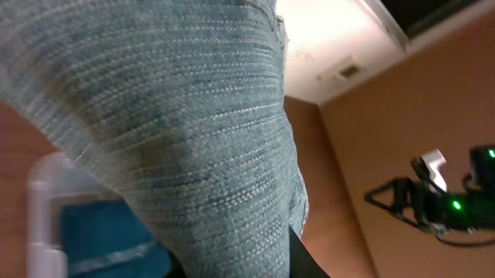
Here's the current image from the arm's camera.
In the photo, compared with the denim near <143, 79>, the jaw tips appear lower.
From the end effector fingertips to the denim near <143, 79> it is 6.4cm.
